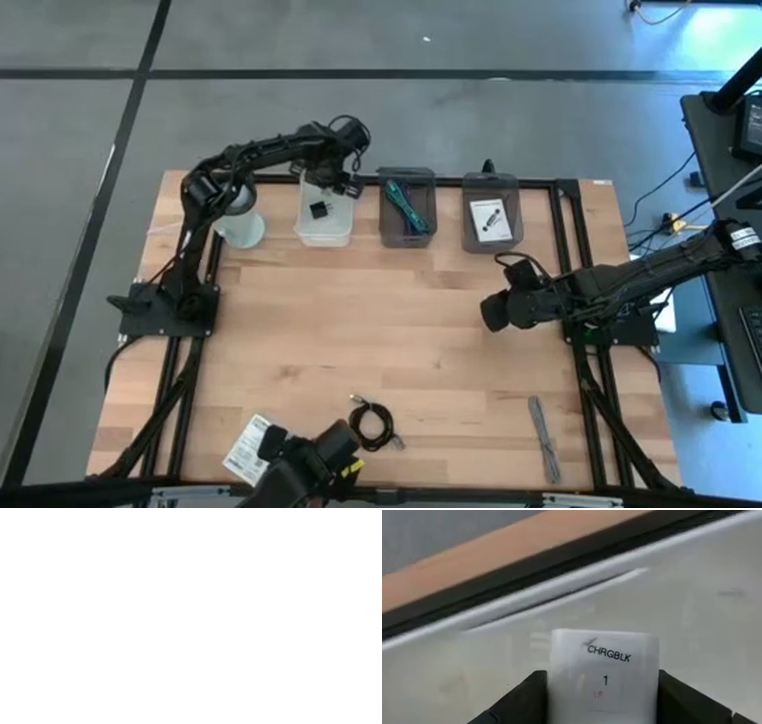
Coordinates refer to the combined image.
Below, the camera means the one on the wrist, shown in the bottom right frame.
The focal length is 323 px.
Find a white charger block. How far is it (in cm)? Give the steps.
Pixel: (600, 699)
Opposite edges: (548, 714), (655, 719)
Apparent size = sqrt((655 - 548)**2 + (719 - 714)**2) = 107 px
Physical size ~ 2.8 cm
Depth = focal length * physical size / apparent size = 323 * 2.8 / 107 = 8.5 cm
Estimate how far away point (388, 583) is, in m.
0.153
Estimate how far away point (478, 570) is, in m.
0.145
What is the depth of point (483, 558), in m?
0.145
